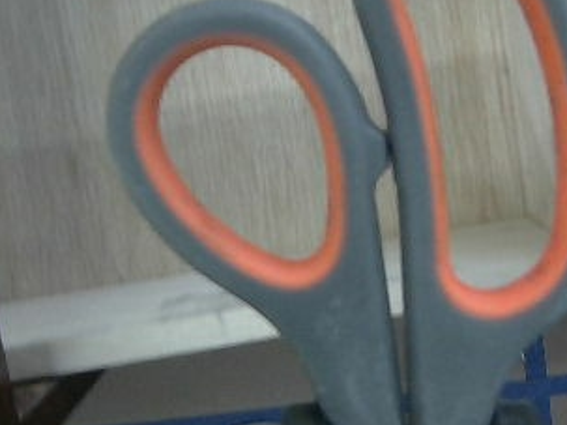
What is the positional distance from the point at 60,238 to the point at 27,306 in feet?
0.075

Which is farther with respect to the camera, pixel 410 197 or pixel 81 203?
pixel 81 203

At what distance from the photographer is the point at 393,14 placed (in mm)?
140

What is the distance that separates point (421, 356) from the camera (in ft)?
0.481

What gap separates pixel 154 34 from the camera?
14.4cm

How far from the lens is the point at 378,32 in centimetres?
14.0

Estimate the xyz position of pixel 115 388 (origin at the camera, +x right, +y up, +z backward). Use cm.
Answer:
(-8.0, -8.3, -42.9)

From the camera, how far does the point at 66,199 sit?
0.280 metres

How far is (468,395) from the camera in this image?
0.147 metres

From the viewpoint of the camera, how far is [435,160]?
5.56 inches

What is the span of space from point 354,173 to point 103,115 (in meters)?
0.151

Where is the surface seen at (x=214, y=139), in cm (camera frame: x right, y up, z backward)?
(-2.2, 2.3, -27.6)

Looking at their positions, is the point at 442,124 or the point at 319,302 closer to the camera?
the point at 319,302

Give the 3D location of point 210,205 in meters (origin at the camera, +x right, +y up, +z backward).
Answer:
(-0.023, 0.003, -0.280)

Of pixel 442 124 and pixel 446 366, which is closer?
pixel 446 366

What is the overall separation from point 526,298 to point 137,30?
0.550 feet

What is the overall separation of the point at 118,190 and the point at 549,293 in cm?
16.7

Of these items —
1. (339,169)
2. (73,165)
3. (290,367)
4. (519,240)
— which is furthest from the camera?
(290,367)

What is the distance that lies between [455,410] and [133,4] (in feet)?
0.565

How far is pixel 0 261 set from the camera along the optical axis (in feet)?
0.931

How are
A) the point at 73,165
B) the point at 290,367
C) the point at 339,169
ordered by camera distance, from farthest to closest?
the point at 290,367, the point at 73,165, the point at 339,169

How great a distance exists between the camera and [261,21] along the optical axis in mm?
141

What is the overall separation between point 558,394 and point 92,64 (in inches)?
10.59
